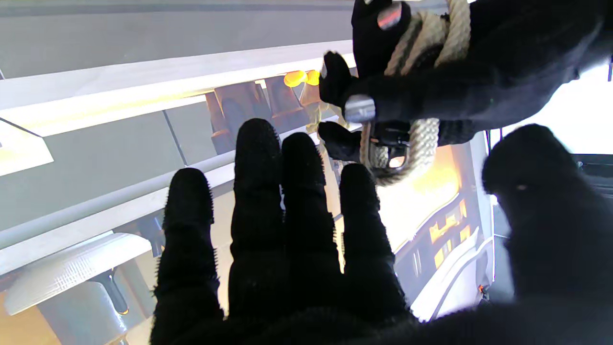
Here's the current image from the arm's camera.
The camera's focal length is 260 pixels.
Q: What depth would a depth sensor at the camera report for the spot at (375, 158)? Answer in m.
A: 0.160 m
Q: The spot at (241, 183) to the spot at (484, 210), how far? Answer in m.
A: 1.229 m
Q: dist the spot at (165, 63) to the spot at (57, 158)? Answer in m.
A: 0.183 m
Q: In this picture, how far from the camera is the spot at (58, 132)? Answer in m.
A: 0.309 m
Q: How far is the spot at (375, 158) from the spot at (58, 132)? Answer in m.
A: 0.372 m
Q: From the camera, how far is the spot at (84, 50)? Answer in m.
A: 0.325 m
